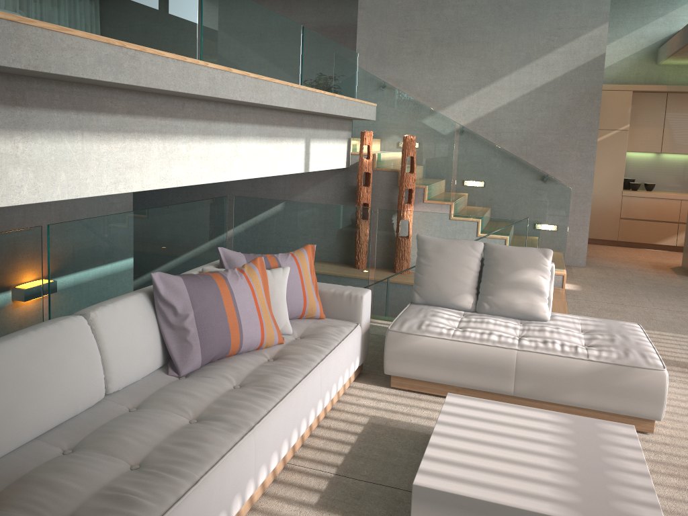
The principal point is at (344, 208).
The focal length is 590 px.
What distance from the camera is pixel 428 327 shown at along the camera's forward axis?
12.2 feet

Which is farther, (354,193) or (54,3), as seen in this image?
(354,193)

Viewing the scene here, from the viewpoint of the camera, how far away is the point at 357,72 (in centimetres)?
718

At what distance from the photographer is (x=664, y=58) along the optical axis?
9026 millimetres

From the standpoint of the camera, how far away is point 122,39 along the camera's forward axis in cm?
310

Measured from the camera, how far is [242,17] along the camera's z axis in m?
4.27

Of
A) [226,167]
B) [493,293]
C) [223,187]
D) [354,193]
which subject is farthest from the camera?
[223,187]

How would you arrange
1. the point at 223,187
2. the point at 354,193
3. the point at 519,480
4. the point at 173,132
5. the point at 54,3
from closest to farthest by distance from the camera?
the point at 519,480 < the point at 54,3 < the point at 173,132 < the point at 354,193 < the point at 223,187

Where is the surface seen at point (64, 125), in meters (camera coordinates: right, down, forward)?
(-1.36, -0.40, 2.89)

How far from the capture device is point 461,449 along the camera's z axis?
2.57 meters

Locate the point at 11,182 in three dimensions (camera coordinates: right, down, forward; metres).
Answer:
(-1.47, -0.11, 2.62)

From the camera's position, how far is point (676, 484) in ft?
9.25

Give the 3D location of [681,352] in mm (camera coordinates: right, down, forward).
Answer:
(2660, 1136, 4678)

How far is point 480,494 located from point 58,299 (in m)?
2.68

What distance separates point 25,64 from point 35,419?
1344 millimetres

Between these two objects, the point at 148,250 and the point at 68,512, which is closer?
the point at 68,512

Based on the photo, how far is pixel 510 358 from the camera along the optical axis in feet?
11.3

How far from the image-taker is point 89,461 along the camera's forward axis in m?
2.08

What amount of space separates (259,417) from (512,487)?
3.42 feet

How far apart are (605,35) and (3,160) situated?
23.4 ft

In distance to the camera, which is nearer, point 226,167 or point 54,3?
point 54,3

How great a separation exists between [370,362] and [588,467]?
1.90 m

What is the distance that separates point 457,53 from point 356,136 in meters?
2.03
